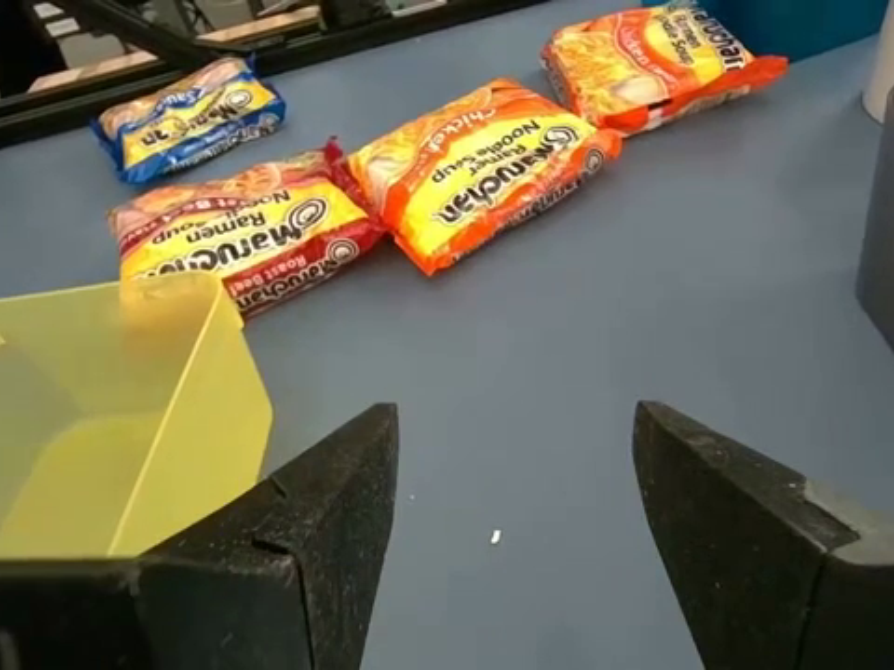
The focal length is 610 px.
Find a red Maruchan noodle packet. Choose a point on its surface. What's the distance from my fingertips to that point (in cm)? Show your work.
Where the fingertips would meet: pixel (534, 438), depth ≈ 10.9 cm
Red Maruchan noodle packet: pixel (272, 226), depth ≈ 29.8 cm
Ahead = object depth - fingertip depth = 29.8 - 10.9 = 18.9 cm
Right of the fingertips ≈ -10.9 cm
Down from the fingertips ≈ -7.1 cm
Straight-line distance = √(ahead² + right² + down²) = √(18.9² + (-10.9)² + (-7.1)²) = 22.9 cm
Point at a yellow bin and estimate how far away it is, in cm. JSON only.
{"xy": [77, 412], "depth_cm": 26.9}
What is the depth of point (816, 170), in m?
0.313
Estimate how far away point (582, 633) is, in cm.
17.8
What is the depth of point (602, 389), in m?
0.239
